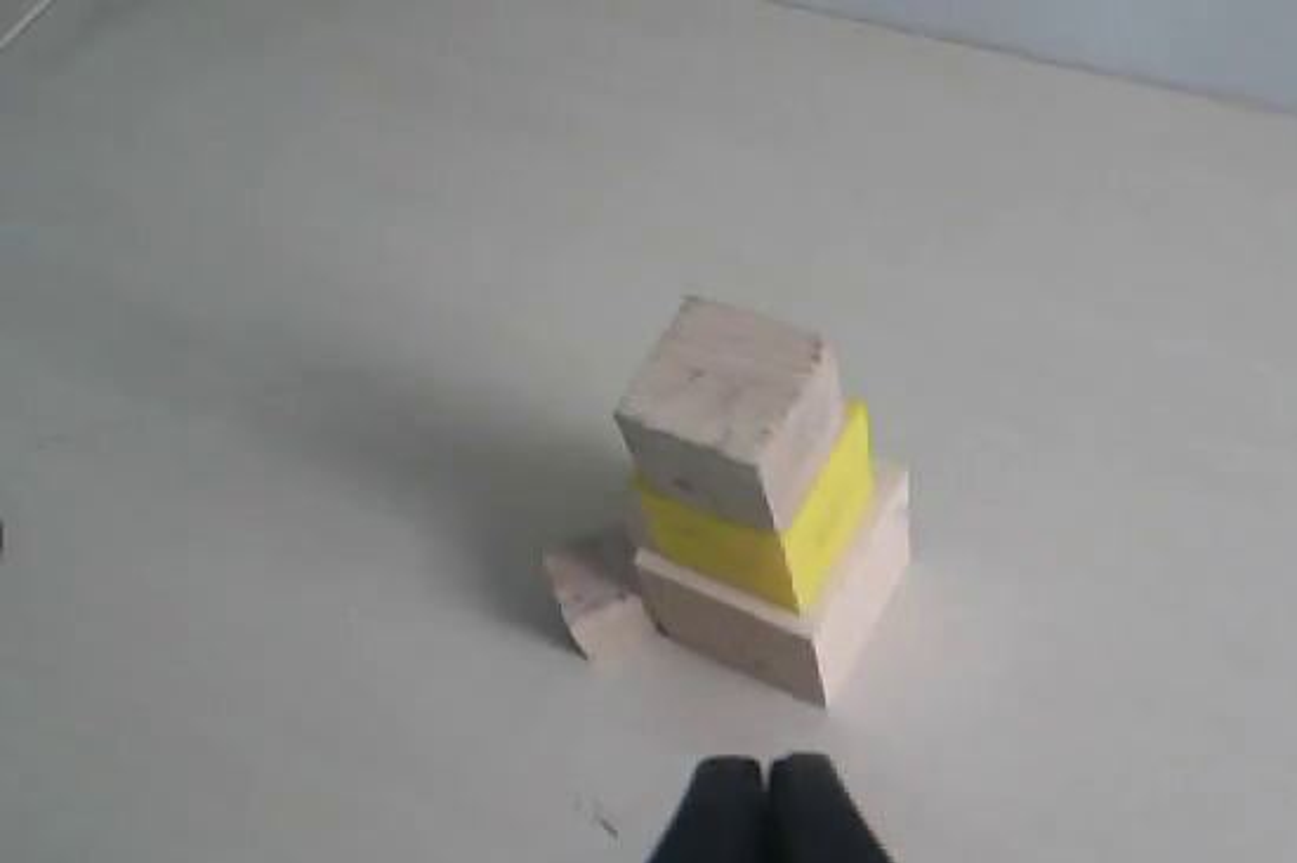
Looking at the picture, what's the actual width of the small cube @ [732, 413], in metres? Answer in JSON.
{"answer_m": 0.063}
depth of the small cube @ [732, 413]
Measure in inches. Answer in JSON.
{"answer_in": 13.4}
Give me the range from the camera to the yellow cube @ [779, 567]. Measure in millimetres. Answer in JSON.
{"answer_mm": 396}
